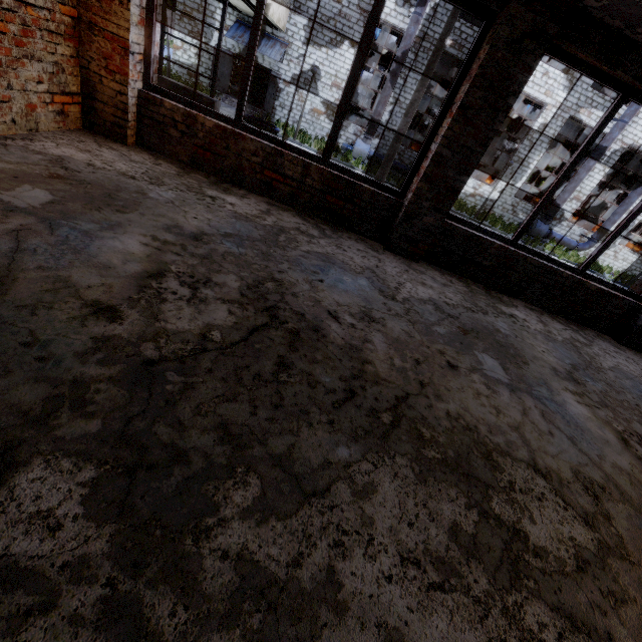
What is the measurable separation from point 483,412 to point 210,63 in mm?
25068

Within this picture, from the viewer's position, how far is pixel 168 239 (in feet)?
9.66

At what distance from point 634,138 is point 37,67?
29.4m

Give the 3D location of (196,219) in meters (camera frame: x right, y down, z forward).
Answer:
(-1.35, -1.10, 3.46)

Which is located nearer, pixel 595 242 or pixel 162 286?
pixel 162 286

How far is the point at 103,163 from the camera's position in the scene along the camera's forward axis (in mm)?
3727

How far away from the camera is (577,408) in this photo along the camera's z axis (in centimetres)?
325

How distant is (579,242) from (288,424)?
3003cm

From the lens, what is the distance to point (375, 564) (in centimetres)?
145

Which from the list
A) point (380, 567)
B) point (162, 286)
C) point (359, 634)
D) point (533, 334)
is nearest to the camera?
point (359, 634)

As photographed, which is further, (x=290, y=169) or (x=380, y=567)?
(x=290, y=169)

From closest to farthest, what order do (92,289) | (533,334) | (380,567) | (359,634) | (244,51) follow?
(359,634) < (380,567) < (92,289) < (533,334) < (244,51)

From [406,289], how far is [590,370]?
8.62 feet

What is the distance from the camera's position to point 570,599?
165 cm

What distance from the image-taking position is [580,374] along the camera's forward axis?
3947 mm

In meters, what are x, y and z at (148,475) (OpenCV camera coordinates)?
(-0.75, 0.67, 1.39)

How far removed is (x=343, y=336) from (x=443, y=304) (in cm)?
198

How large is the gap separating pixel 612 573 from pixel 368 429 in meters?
1.60

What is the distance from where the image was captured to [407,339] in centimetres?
310

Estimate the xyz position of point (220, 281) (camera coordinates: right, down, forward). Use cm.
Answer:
(-86, -34, 272)

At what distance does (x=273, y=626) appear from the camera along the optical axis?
3.81 feet

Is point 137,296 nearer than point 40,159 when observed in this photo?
Yes

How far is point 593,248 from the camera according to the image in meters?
24.0
